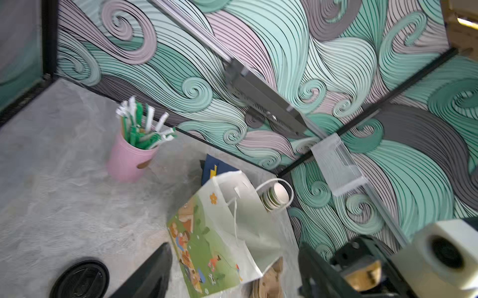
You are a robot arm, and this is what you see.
(1) Can you confirm the black lid located at (80, 279) lies to the right of the end effector? True or false?
Solution: False.
(2) Up or down from the gripper's aim in the wrist cam: how far to the black lid located at (80, 279) (inches)?
Solution: 10.5 inches down.
(3) What is the remaining forward travel for the fingers to reach the black lid located at (80, 279) (inches)?
Solution: ~5.2 inches.
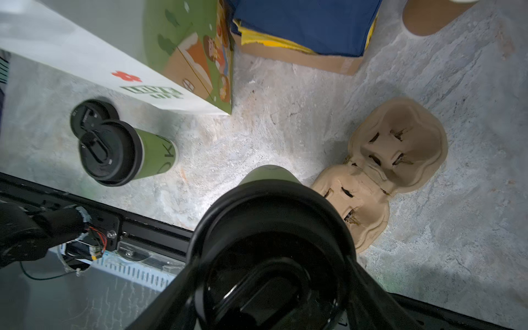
(4) Can you confirm the loose pulp carrier located at (400, 149) lies to the right of the end effector? True or false?
Solution: True.
(5) What is the remaining forward travel for the fingers to reach the loose pulp carrier located at (400, 149) (inches)?
Solution: ~7.8 inches.
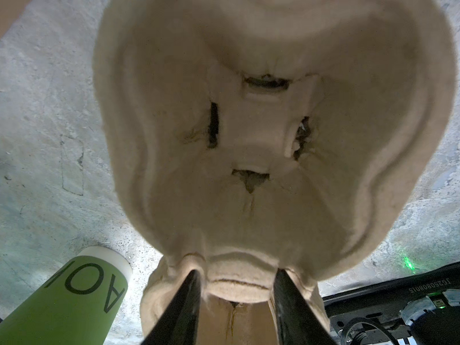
(6) Can you confirm the pulp cup carrier located at (400, 104) lies to the right of the end effector? True or false?
Solution: True.
(7) What is the remaining forward travel for the fingers to reach the takeout coffee cup located at (72, 305) (inches)?
Solution: ~1.4 inches.
